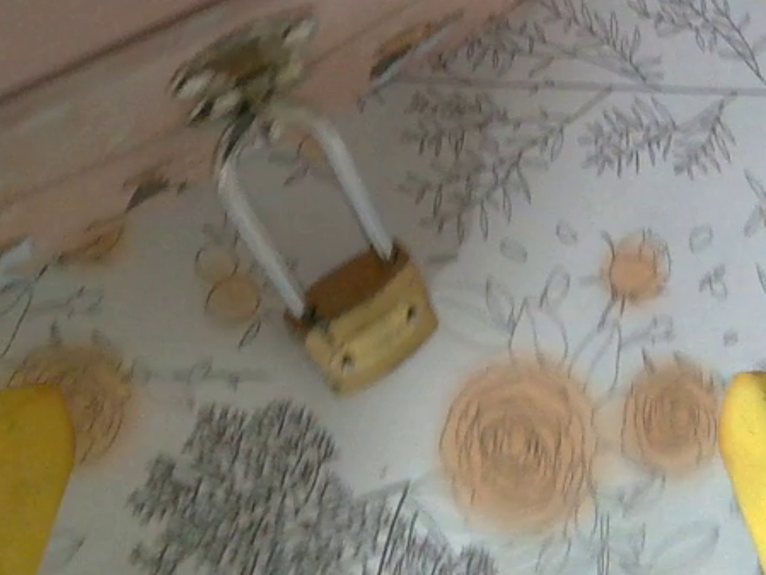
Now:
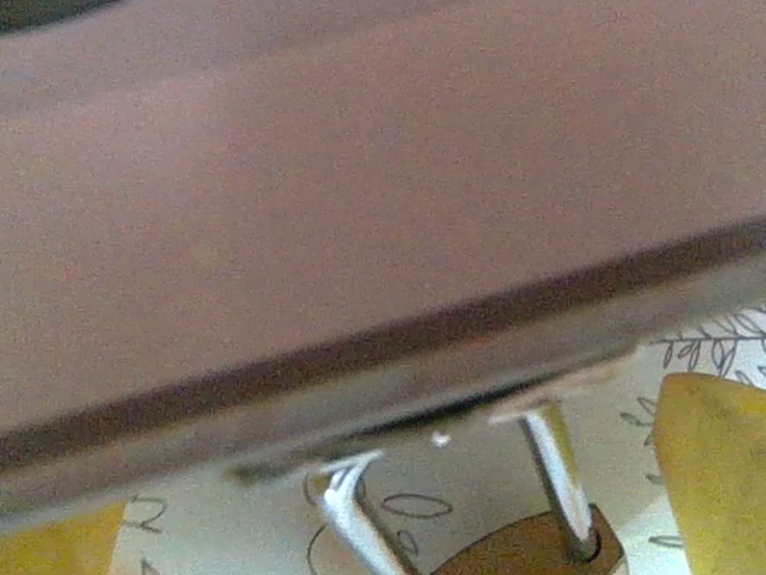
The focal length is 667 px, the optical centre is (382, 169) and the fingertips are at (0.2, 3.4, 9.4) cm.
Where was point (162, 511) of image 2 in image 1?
[100, 298]
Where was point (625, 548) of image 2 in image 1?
[414, 265]
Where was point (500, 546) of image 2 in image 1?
[343, 270]
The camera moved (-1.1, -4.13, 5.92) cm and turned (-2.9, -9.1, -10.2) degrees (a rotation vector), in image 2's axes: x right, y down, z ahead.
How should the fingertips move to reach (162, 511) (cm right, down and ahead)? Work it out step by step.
Same point in image 1: (100, 298)
Lens distortion: small
Corrected for the turn = (100, 298) rotated by (2.9, 9.1, 10.2) degrees = (205, 218)
Parallax in y = 218 - 511 = -293 px
Pixels from centre = 218 - 169 = 49 px
Depth = (focal length × move down - pixels from centre × move ahead) / parallax = (667 × (-4.13) - 49 × 5.92) / (-293) = (-2754.71 - 290.08) / (-293) = -3044.79 / (-293) = 10.4 cm
Right of the camera = (x - centre x) × depth / focal length = (162 - 382) × 10.4 / 667 = -3.4 cm
Down from the camera = (y - centre y) × depth / focal length = (511 - 169) × 10.4 / 667 = 5.3 cm
Offset = (right, down, depth) - fingertips = (-3.4, 5.3, 10.4) - (0.2, 3.4, 9.4) = (-3.6, 1.9, 1.0) cm
Between the fingers? no
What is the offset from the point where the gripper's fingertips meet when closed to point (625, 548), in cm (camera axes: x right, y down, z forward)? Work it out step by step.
Same point in image 1: (414, 265)
Lens distortion: small
Corrected for the turn = (414, 265) rotated by (2.9, 9.1, 10.2) degrees = (506, 246)
Parallax in y = 246 - 548 = -302 px
Pixels from centre = 246 - 169 = 77 px
Depth = (focal length × move down - pixels from centre × move ahead) / parallax = (667 × (-4.13) - 77 × 5.92) / (-302) = (-2754.71 - 455.84) / (-302) = -3210.55 / (-302) = 10.6 cm
Right of the camera = (x - centre x) × depth / focal length = (625 - 382) × 10.6 / 667 = 3.9 cm
Down from the camera = (y - centre y) × depth / focal length = (548 - 169) × 10.6 / 667 = 6.0 cm
Offset = (right, down, depth) - fingertips = (3.9, 6.0, 10.6) - (0.2, 3.4, 9.4) = (3.7, 2.6, 1.2) cm
Between the fingers? no
